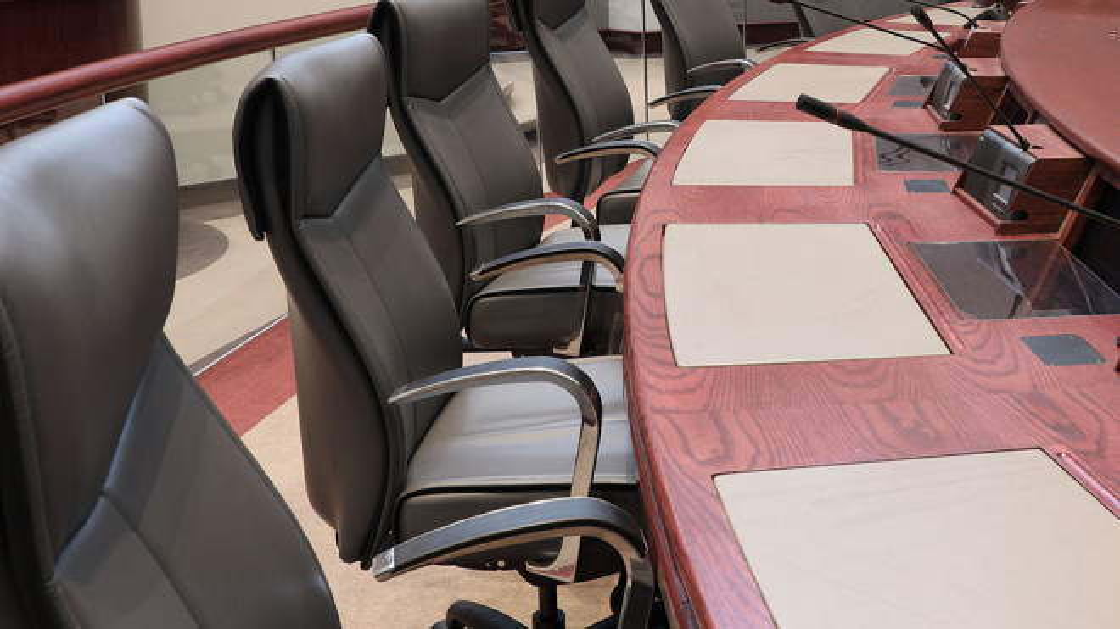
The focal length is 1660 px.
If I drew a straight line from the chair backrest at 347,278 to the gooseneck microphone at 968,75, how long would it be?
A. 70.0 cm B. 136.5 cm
B.
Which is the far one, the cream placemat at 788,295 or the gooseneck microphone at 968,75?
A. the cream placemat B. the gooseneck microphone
B.
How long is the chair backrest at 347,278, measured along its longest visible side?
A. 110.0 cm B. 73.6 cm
B.
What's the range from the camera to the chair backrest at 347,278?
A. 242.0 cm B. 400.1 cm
A.
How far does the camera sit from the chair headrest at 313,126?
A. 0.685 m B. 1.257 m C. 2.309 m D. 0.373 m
C.
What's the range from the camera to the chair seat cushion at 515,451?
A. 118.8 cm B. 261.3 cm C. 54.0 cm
B.
